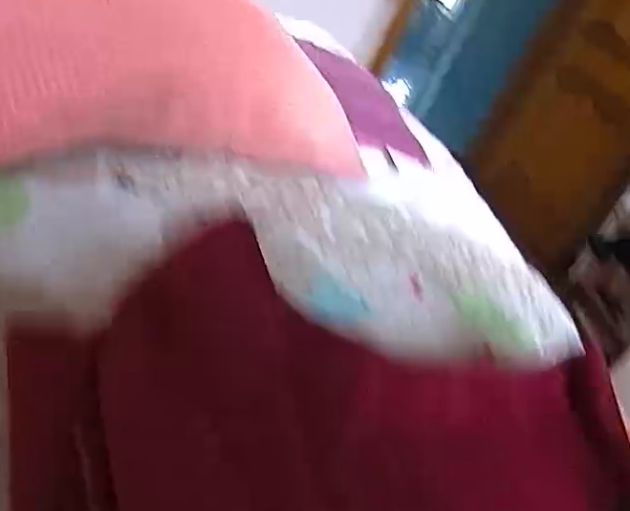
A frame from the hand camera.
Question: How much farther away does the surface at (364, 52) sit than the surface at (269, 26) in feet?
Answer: approx. 7.0 ft

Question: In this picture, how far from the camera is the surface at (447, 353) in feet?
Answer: approx. 1.4 ft

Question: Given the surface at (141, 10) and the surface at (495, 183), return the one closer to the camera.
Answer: the surface at (141, 10)

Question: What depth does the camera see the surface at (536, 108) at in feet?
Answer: approx. 9.6 ft

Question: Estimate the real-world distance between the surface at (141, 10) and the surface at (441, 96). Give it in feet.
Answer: approx. 10.1 ft

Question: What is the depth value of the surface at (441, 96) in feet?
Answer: approx. 10.7 ft

